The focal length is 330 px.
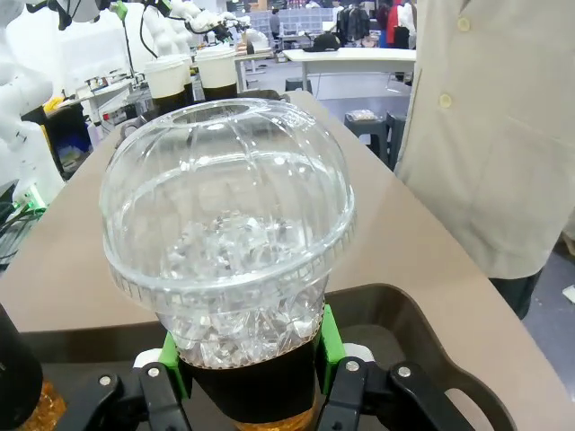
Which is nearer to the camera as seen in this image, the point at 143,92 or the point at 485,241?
the point at 485,241

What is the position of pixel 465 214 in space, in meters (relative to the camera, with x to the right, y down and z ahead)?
(0.248, -0.012, 0.409)

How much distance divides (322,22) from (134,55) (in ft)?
15.670

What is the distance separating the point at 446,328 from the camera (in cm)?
23.9

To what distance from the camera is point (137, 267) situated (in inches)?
3.22

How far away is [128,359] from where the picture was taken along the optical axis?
232 millimetres

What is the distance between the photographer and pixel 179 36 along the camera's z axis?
87.46 inches

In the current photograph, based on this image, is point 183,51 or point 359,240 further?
point 183,51

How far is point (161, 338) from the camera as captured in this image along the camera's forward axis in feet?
0.766

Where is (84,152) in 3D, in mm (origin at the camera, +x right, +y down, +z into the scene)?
(-2311, -804, 3129)

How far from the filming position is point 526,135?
0.299m

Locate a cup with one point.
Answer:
(229, 233)

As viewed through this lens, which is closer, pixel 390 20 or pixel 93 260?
pixel 93 260

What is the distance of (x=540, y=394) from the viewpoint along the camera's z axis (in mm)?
168

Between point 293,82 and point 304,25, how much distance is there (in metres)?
3.133

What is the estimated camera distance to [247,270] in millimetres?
82

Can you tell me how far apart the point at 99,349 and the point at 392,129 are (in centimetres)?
230.6

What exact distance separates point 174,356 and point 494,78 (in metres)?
0.404
